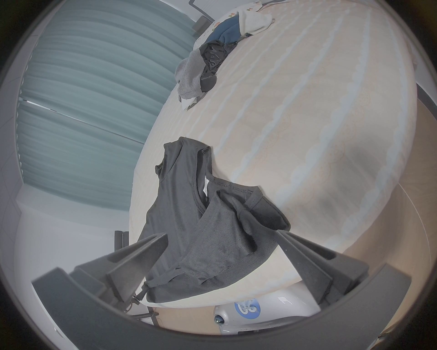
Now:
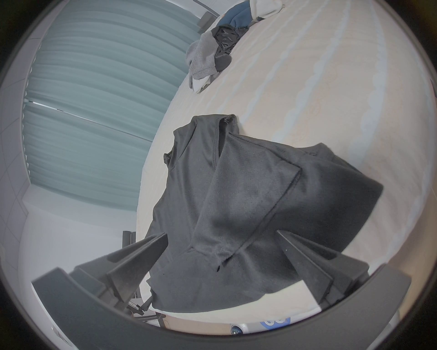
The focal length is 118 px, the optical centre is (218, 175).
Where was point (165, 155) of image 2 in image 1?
[156, 167]
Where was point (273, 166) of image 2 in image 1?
[226, 198]
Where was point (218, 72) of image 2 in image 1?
[204, 92]
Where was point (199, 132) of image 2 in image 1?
[184, 153]
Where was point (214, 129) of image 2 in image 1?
[194, 156]
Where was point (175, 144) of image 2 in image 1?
[165, 157]
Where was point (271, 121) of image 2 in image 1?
[233, 159]
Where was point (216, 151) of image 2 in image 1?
[194, 176]
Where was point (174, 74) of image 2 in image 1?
[167, 77]
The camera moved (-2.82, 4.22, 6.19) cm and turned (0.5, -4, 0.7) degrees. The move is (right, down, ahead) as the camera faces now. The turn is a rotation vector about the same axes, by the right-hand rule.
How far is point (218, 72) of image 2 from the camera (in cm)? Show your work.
Match in image 1: (204, 92)
Lens distortion: too large to triangulate
Depth ≈ 29.4 cm
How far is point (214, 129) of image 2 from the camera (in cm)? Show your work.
Match in image 1: (194, 156)
Lens distortion: small
Without the rotation = (194, 156) rotated by (-0.5, 4, -0.7) degrees = (202, 158)
Parallax in y = 158 − 129 = 29 px
Pixels from centre = 158 − 175 = -17 px
Depth = (focal length × move down − pixels from centre × move ahead) / parallax = (118 × 4.22 − (-17) × 6.19) / 29 = (497.96 − (-105.23)) / 29 = 603.19 / 29 = 20.8 cm
